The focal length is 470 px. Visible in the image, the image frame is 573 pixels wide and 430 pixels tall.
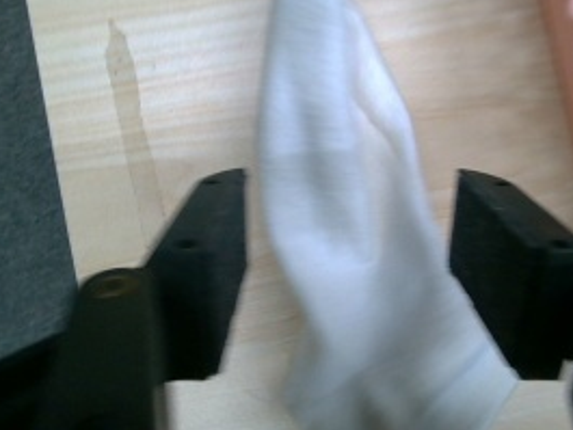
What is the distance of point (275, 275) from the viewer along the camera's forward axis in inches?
7.01

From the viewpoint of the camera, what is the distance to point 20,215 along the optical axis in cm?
82.0

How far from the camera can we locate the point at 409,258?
0.578 feet

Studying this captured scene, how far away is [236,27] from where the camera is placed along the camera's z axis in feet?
0.594

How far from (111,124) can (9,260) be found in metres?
0.759

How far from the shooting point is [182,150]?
0.181 meters

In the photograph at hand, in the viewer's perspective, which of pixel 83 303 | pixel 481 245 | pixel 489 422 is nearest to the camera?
pixel 83 303

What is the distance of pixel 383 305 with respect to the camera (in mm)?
176

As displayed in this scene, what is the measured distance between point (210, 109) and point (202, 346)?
0.120 metres

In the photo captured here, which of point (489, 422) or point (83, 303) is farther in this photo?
point (489, 422)

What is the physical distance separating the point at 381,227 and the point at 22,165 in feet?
2.649

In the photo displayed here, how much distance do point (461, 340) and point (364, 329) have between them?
37mm

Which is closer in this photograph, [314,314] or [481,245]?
[481,245]

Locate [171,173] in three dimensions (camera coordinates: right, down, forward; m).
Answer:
(-0.043, -0.016, 0.181)

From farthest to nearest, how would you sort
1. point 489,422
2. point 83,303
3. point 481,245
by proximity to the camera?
point 489,422 > point 481,245 > point 83,303

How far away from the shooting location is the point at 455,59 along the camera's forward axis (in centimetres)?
17.7

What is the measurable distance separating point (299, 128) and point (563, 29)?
10.4cm

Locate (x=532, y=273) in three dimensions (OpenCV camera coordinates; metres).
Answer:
(0.040, 0.009, 0.073)

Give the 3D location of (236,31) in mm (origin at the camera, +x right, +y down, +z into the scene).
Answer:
(-19, -71, 181)

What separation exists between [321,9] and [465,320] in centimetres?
13.2

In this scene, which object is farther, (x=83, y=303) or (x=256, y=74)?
(x=256, y=74)

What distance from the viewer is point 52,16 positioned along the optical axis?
0.185 meters

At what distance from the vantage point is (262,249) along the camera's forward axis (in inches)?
7.03
